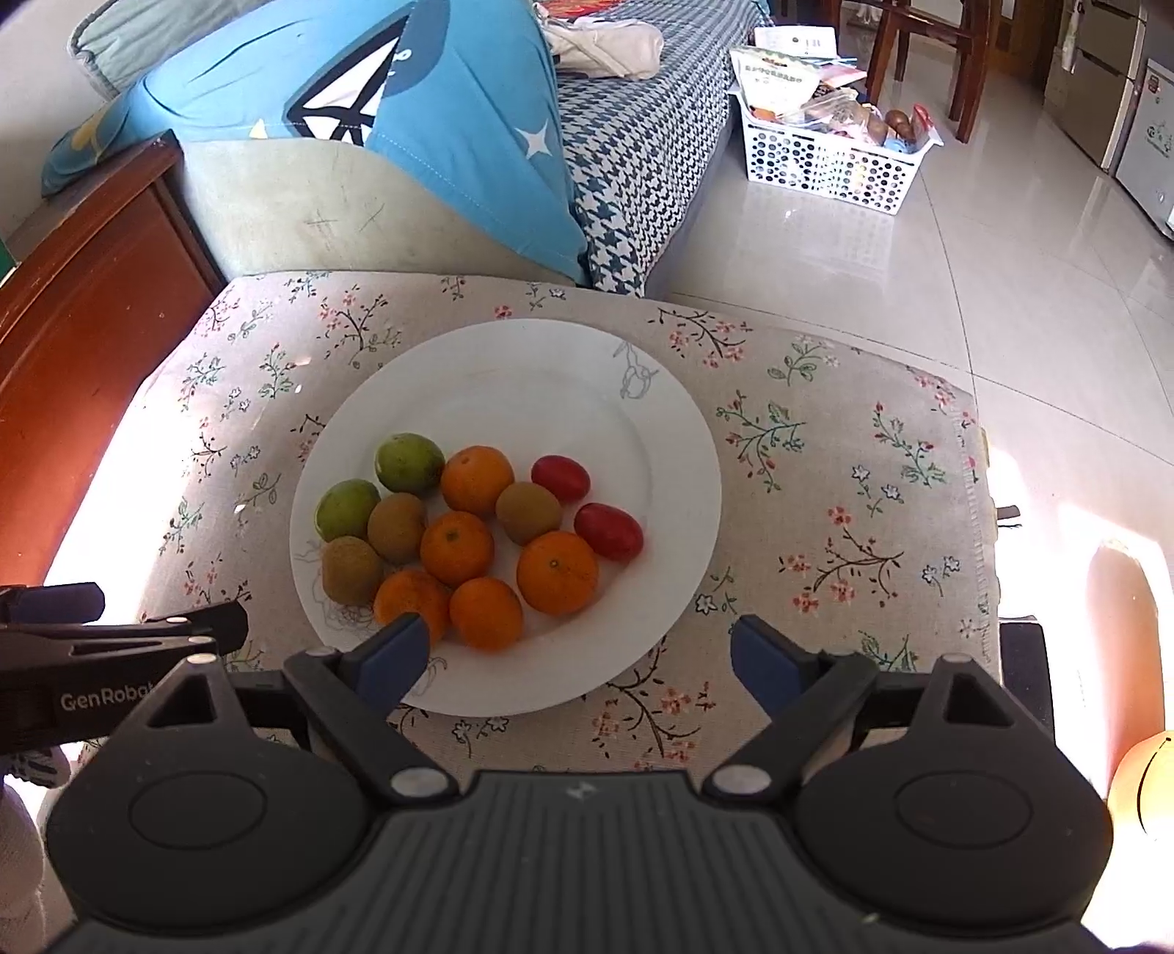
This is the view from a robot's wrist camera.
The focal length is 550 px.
farther from viewpoint the white plate near 532,389 vs the basket near 837,166: basket
true width of the round orange citrus near 486,610 (centimeters): 3
the round orange citrus near 486,610–the basket near 837,166 distance (centimeters): 111
